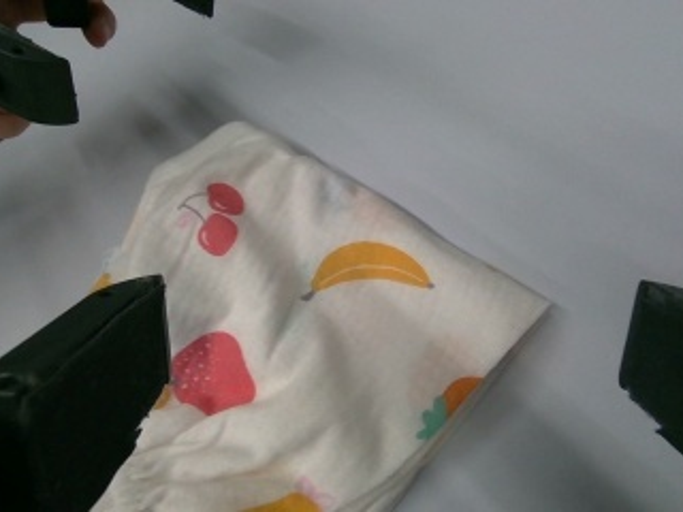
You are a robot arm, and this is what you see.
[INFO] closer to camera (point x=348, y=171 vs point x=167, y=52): Point x=348, y=171.
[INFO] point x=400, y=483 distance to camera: 133 mm.
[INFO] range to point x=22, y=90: 137 mm.
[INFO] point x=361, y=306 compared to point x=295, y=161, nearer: Point x=361, y=306.
